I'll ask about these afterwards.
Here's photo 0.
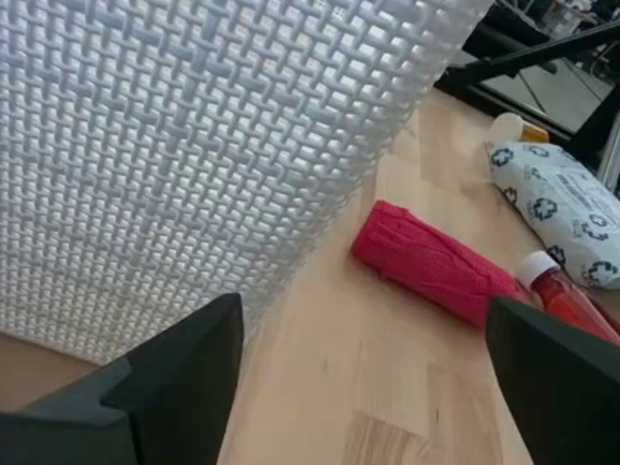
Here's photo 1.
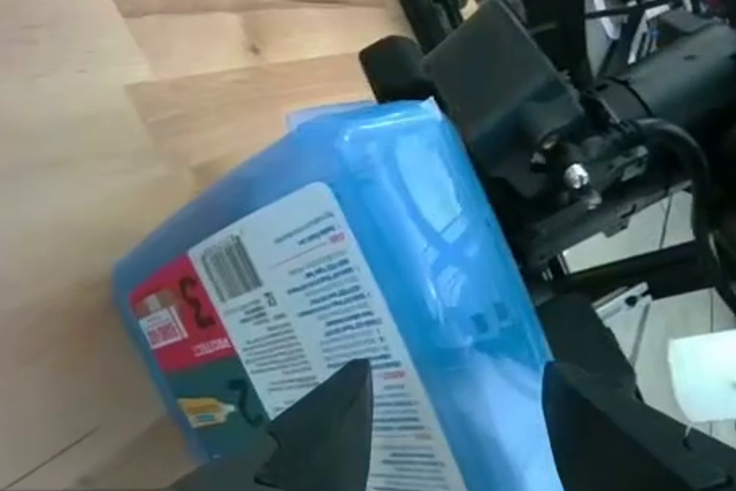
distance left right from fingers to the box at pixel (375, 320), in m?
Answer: Left by 0.020 meters
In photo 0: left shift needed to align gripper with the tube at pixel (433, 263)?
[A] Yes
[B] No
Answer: [B]
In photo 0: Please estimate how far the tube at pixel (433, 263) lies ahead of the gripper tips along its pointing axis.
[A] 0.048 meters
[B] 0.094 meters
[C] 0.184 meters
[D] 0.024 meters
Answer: [C]
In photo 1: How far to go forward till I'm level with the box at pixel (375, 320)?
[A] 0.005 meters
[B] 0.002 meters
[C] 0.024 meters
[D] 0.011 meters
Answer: [C]
